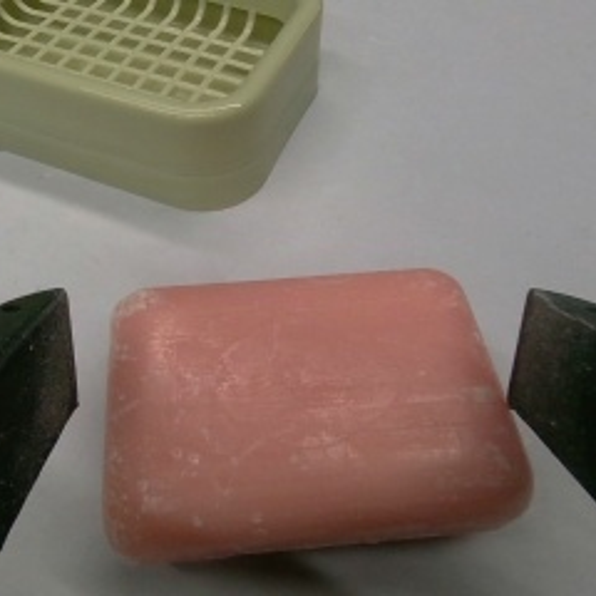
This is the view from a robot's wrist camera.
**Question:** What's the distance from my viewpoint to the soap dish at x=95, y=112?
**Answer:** Around 14.8 cm

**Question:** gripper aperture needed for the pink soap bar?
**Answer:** Around 4.6 cm

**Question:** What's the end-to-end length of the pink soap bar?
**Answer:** Around 6.6 cm

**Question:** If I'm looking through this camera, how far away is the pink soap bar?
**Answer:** Around 9.4 cm

